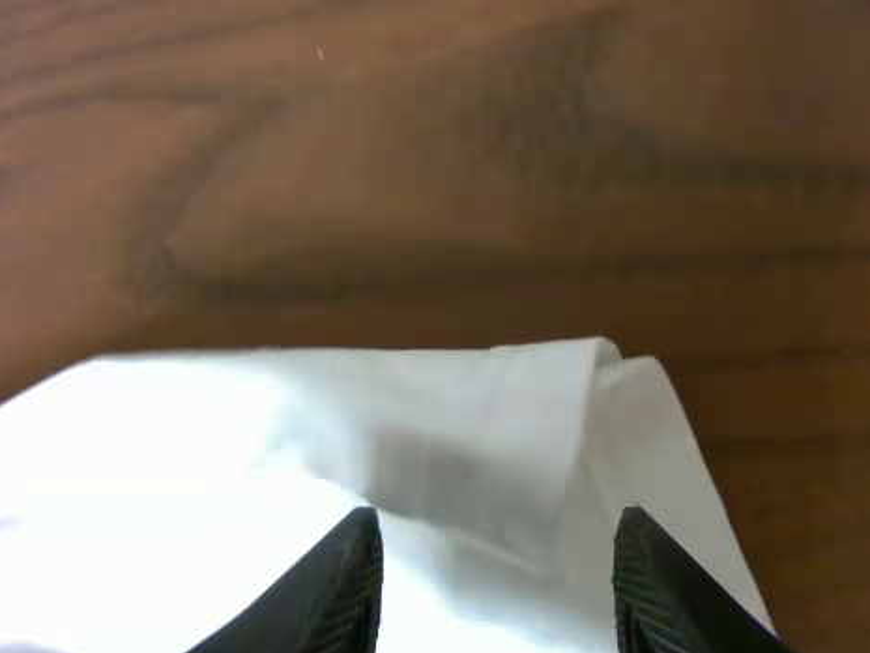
| the white cloth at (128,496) lateral offset from the gripper axis (cm; positive means right) | -8.0 |
| fingertip advance needed to reach the white cloth (cm) | 3.1 |
